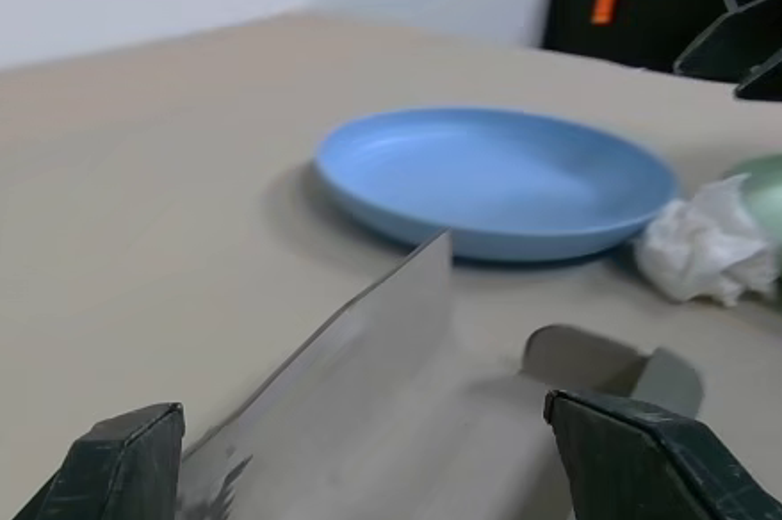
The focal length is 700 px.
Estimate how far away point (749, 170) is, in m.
0.40
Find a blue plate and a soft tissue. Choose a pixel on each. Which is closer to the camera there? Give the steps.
Blue plate: pixel (528, 187), depth ~ 41.3 cm
Soft tissue: pixel (706, 246), depth ~ 31.2 cm
Depths: 31.2 < 41.3
Closer: soft tissue
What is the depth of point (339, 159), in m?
0.42
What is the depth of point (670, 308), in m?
0.30
